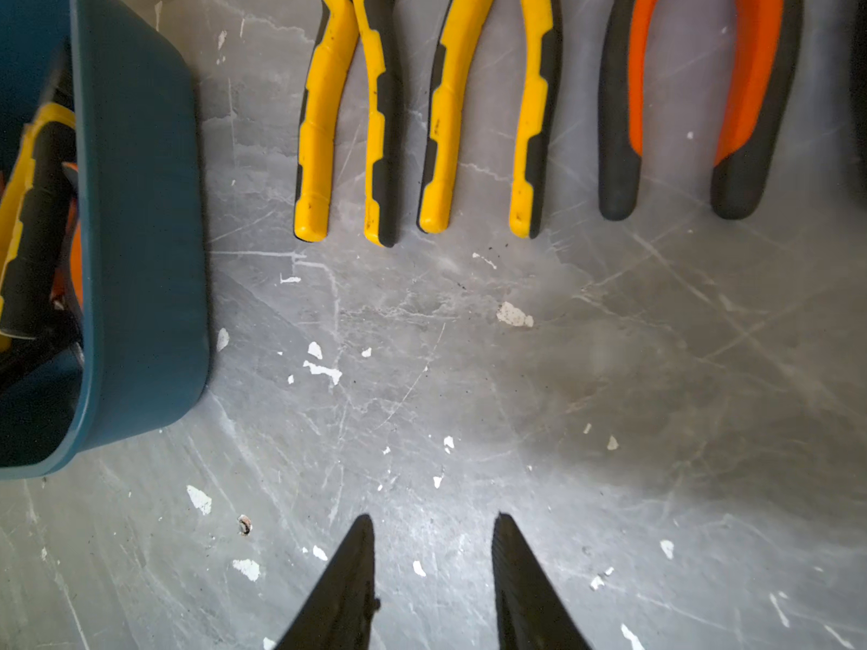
1. Distance between end-effector fingertips and the dark teal storage box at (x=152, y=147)? Tell me briefly.
roughly 8.3 inches
2. Is the pliers at (x=759, y=86) within 2 inches of the gripper's line of approach? Write 1 for yes and 0 for no.
0
3. Along the gripper's pointing direction, how far is the fingertip plane from the pliers at (x=759, y=86)? Tell me briefly.
Around 2.7 inches to go.
